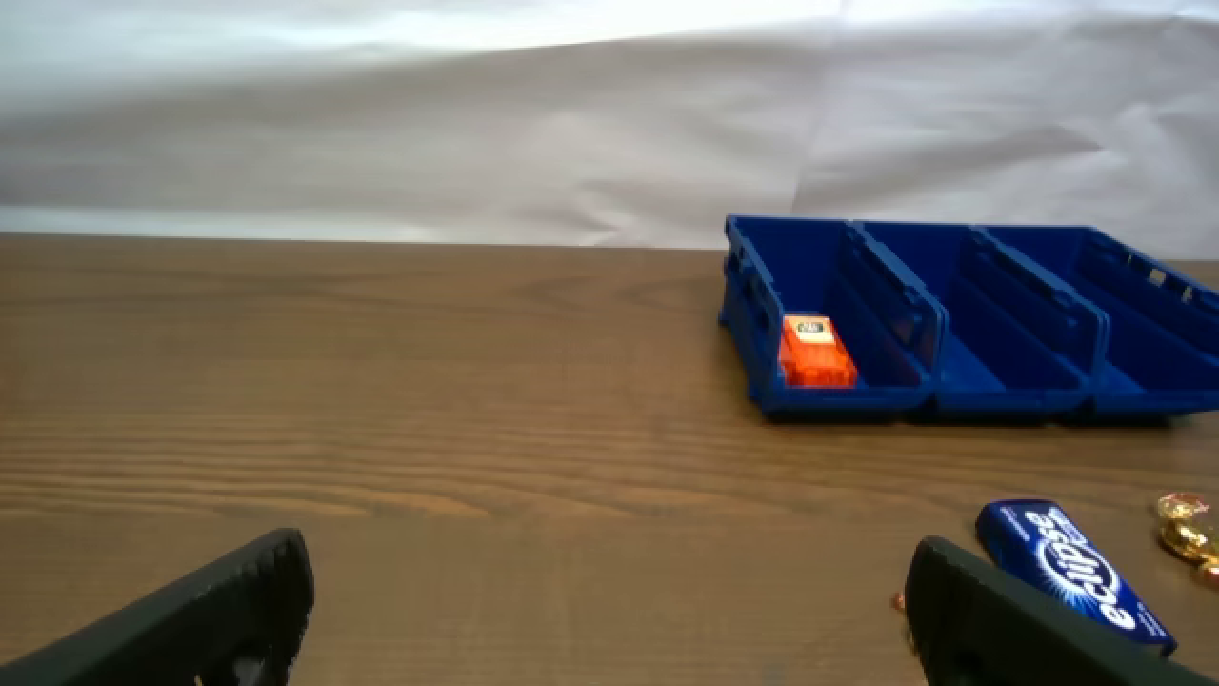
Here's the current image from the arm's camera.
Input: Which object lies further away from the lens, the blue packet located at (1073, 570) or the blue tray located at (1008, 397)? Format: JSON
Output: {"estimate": "blue tray"}
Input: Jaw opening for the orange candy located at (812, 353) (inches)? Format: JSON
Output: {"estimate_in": 1.8}
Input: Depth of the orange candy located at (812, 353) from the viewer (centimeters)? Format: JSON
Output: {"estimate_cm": 40.1}
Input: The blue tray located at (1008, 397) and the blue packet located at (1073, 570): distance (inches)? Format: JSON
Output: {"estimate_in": 5.3}
